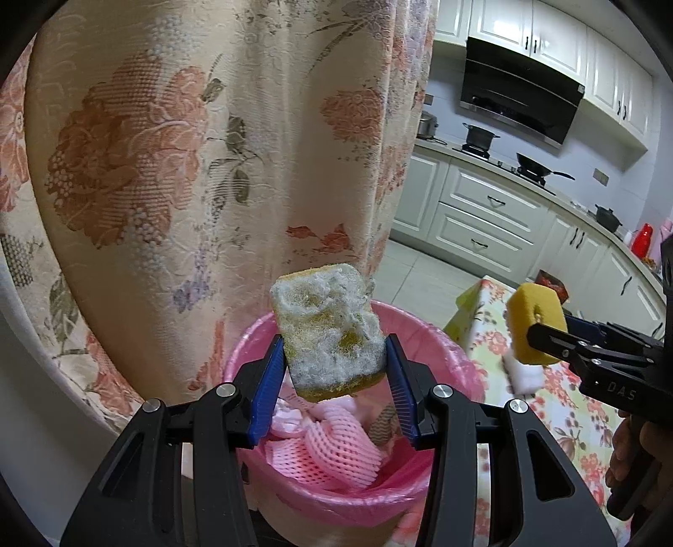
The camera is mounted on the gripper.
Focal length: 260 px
Need depth of the pink-lined round bin seen at column 442, row 349 from the camera. In m, please.
=> 0.266
How far does the spot at pixel column 365, row 463 lie from the point of view of this shot, in m?
=> 0.248
Quick one: how much further out is the spot at pixel column 502, row 102 than the spot at pixel column 452, row 390, in m?
=> 1.240
